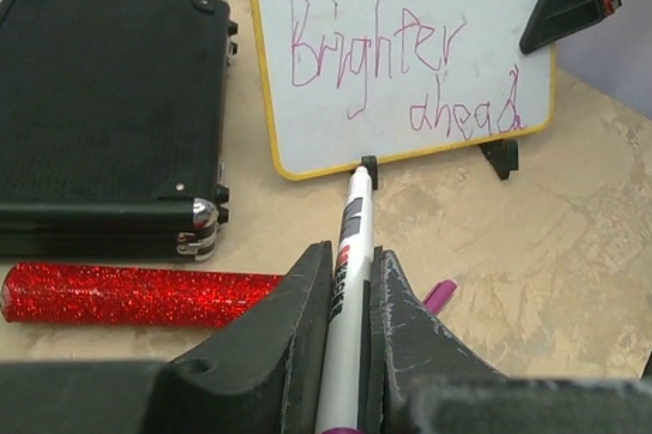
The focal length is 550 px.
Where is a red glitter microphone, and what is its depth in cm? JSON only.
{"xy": [40, 292], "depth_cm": 34.8}
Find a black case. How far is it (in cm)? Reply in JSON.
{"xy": [71, 140], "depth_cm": 40.4}
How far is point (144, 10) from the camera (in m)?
0.53
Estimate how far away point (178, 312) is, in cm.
36.3
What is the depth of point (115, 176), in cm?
38.9
